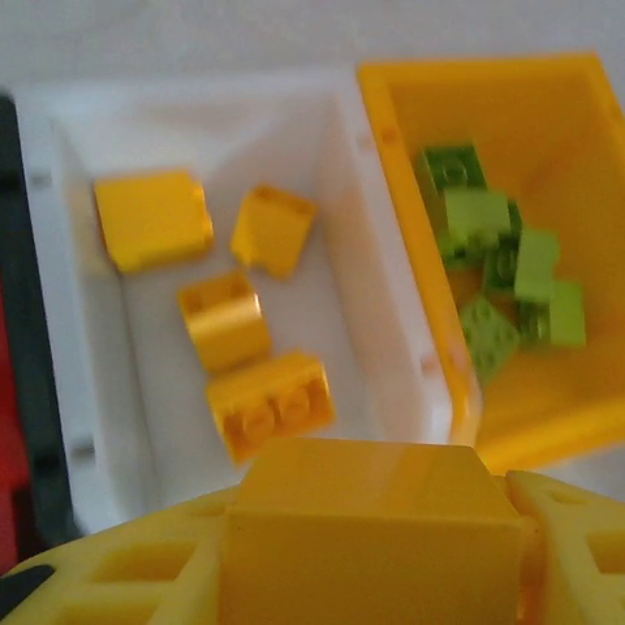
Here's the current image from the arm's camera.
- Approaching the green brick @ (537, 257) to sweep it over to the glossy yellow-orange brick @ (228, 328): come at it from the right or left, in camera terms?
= right
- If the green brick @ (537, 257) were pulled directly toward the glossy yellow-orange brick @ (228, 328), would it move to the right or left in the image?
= left
